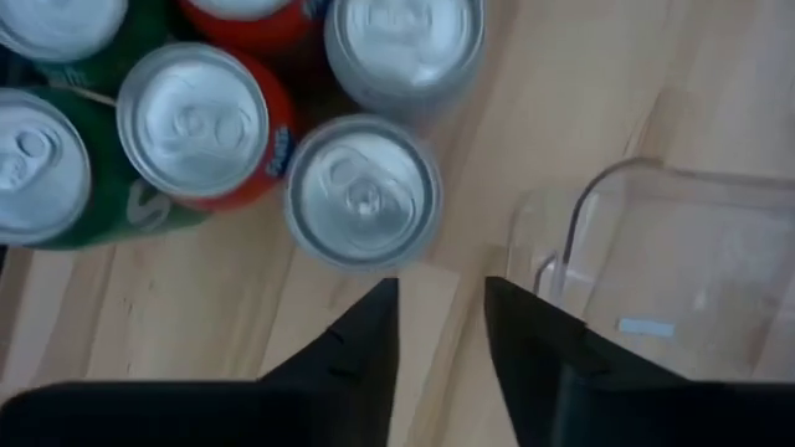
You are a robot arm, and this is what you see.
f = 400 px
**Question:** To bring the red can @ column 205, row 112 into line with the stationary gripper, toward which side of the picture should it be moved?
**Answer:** right

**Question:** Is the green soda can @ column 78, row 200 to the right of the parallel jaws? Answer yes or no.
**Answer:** no

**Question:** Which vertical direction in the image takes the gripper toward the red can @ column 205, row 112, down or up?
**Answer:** up

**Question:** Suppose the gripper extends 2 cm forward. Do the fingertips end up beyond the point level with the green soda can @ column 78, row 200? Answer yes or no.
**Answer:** no

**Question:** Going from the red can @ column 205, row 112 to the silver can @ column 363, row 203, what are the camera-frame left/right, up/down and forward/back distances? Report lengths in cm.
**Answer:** 5.7 cm to the right, 3.3 cm down and 0.6 cm forward

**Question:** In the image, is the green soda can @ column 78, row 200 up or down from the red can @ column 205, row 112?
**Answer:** down

